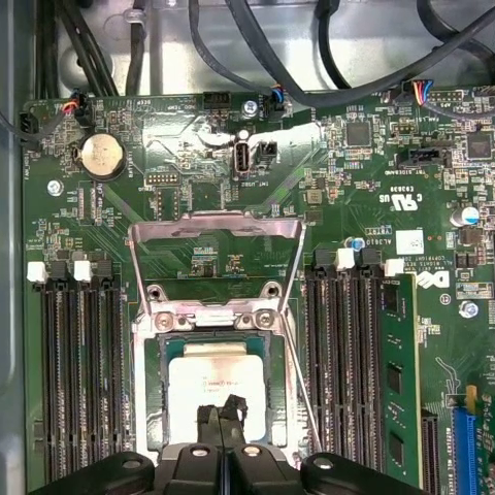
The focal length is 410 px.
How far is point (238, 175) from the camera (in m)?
0.195
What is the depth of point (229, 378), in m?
0.184
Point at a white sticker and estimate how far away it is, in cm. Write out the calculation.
Position in the image: (408, 239)
Edge pixels: (396, 242), (423, 242)
Size in the image = 423 - 396 = 27 px
Actual size: about 1.3 cm
Distance from the camera = focal length * actual size / size in the image = 410 * 1.3 / 27 = 19.7 cm
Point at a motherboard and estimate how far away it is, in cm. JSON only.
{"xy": [317, 265], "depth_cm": 18.1}
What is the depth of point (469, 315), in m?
0.192
